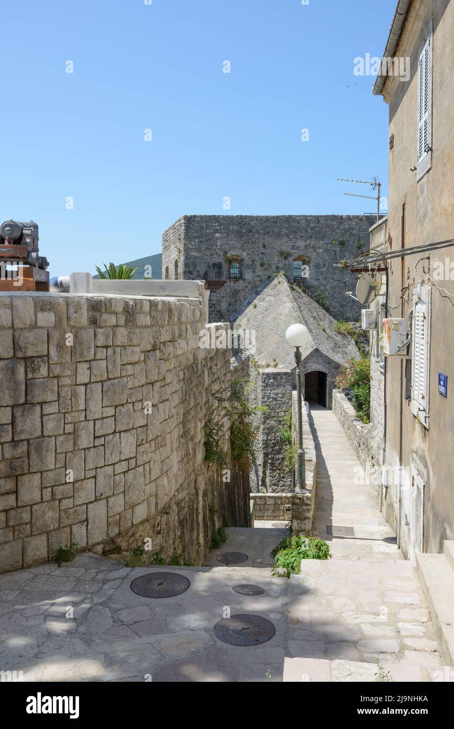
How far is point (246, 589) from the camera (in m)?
4.629
